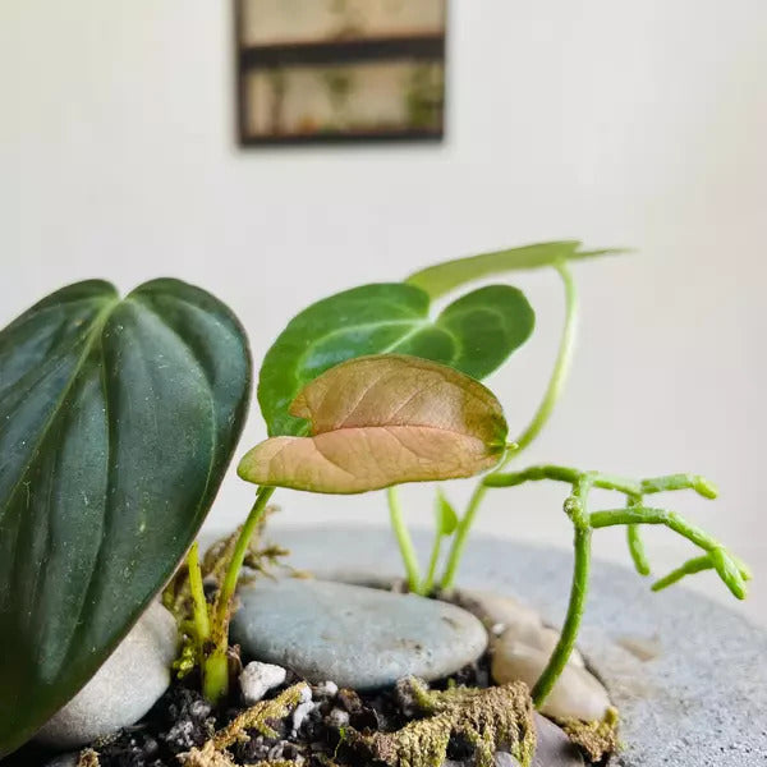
- Need depth of the smooth river stone @ (354, 633) from the camera.
(A) 59.2 cm (B) 91.3 cm (C) 24.8 cm (D) 38.3 cm
- (C) 24.8 cm
- depth from camera for the white stone @ (119, 684)
(A) 49.7 cm (B) 109.0 cm (C) 10.4 cm (D) 22.7 cm
- (D) 22.7 cm
- If you measured from the camera, would the point at (113, 605) or the thin stalk @ (533, 425) be closer?
(A) the point at (113, 605) (B) the thin stalk @ (533, 425)
- (A) the point at (113, 605)
